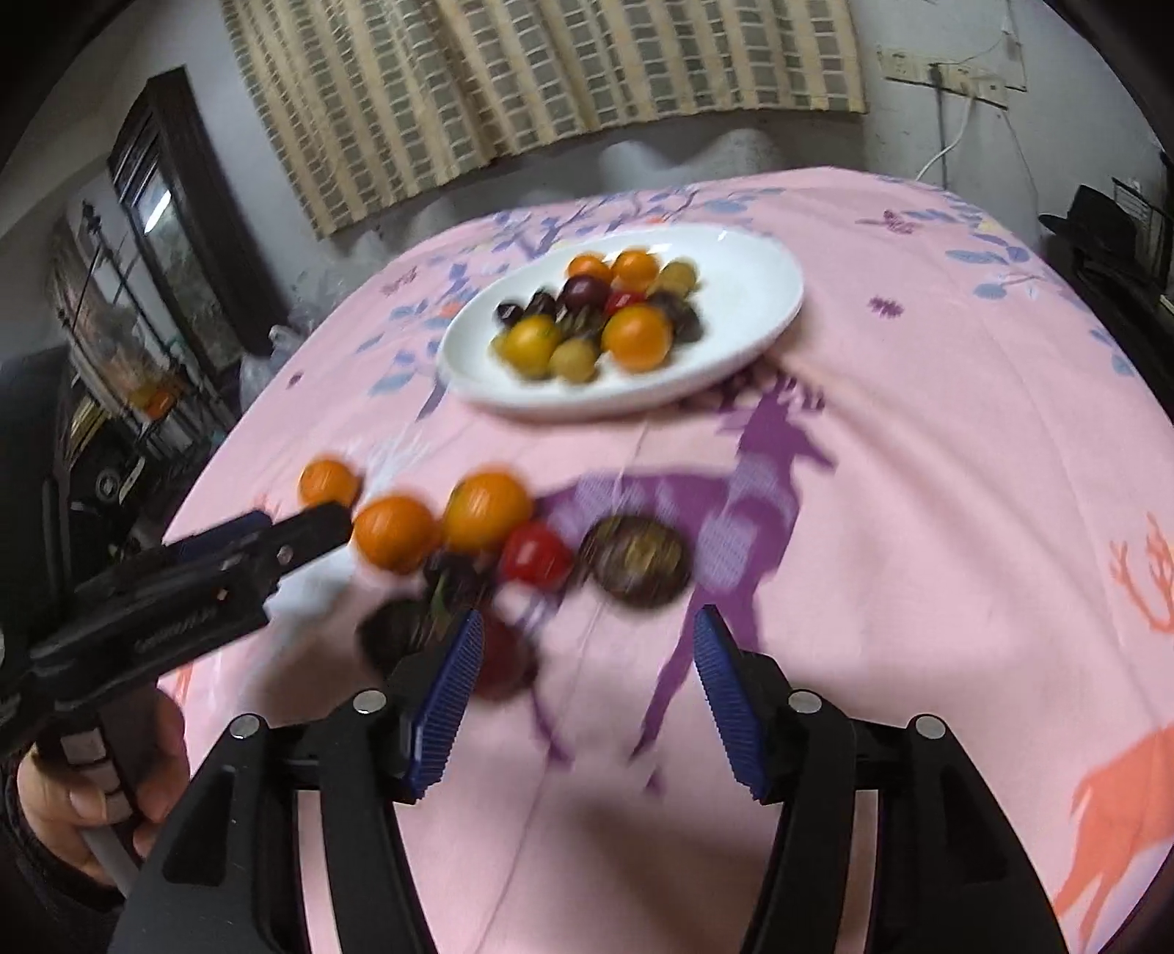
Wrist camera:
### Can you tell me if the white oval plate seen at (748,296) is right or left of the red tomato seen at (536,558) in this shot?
Right.

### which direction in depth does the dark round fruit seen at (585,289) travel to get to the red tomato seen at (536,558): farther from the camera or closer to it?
Closer.

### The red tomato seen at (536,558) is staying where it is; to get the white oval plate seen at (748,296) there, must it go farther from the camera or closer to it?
Closer.

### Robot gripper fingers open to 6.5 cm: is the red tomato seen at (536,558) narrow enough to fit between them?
Yes.

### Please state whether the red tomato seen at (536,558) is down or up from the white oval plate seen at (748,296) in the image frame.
Down.

